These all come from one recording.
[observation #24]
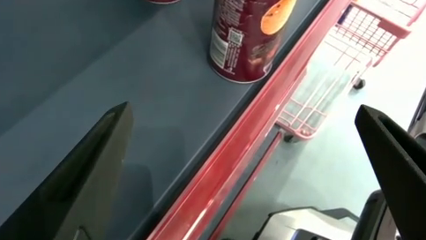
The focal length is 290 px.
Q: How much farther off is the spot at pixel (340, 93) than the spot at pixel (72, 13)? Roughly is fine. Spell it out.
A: One hundred thirteen centimetres.
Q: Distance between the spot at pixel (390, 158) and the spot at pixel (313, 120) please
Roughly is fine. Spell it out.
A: One hundred twenty-eight centimetres.
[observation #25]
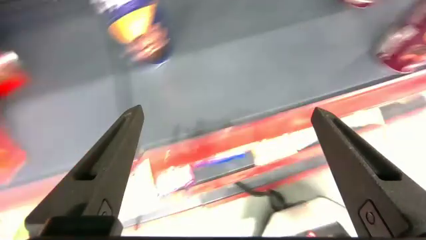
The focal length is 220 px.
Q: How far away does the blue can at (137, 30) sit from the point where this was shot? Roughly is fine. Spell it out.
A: Twenty-six centimetres.
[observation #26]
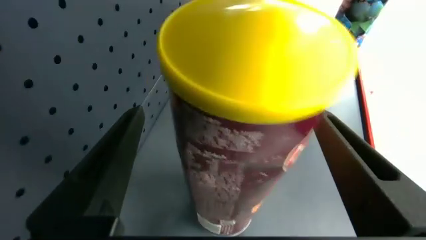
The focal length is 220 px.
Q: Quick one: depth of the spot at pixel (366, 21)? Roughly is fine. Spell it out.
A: Thirty-four centimetres.
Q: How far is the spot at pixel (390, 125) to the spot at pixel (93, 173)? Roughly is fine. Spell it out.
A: Thirty-nine centimetres.
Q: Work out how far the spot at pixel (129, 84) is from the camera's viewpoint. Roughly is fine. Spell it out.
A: Twenty-three centimetres.
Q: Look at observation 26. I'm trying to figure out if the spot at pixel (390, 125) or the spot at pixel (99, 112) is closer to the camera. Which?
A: The spot at pixel (99, 112).
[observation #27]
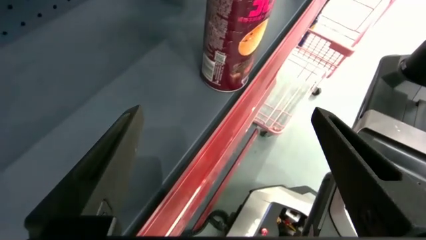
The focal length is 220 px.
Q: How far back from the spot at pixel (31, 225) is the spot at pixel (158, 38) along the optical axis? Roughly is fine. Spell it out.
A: Twenty-five centimetres.
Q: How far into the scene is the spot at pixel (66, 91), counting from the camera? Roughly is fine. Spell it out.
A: Twenty-six centimetres.
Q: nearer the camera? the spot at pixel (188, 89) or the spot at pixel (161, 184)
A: The spot at pixel (161, 184).
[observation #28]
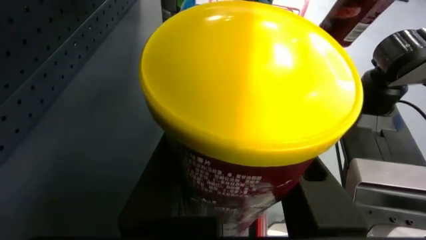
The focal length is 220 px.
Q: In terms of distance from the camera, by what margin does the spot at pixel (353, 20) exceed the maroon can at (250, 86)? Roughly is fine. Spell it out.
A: Twenty-four centimetres.
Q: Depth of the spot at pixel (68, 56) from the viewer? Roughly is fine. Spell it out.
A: Thirty-three centimetres.
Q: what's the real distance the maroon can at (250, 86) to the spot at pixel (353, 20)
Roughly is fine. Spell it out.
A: Thirty-three centimetres.
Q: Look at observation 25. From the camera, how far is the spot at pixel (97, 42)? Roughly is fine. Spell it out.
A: Thirty-five centimetres.
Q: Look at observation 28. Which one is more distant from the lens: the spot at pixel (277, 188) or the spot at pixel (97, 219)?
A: The spot at pixel (97, 219).
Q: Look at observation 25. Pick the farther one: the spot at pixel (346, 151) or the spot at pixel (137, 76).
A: The spot at pixel (137, 76).
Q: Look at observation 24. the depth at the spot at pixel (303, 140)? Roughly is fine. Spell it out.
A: One hundred thirty-two centimetres.
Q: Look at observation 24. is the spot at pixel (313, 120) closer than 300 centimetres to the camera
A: Yes.
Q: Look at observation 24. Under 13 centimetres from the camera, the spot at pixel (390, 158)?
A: Yes.
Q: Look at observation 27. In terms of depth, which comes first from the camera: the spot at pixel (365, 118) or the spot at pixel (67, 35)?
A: The spot at pixel (67, 35).
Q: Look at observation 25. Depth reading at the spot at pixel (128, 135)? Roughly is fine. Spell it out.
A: Ten centimetres.
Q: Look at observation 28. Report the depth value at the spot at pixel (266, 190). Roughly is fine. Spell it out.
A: Seven centimetres.
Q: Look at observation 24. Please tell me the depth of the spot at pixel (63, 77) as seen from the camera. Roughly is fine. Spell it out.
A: Twenty-six centimetres.
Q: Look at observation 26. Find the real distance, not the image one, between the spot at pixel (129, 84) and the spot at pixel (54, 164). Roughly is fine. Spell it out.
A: Eleven centimetres.
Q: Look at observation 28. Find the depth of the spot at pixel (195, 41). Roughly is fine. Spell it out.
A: Six centimetres.
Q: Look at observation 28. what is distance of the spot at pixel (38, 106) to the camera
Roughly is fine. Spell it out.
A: Twenty-eight centimetres.
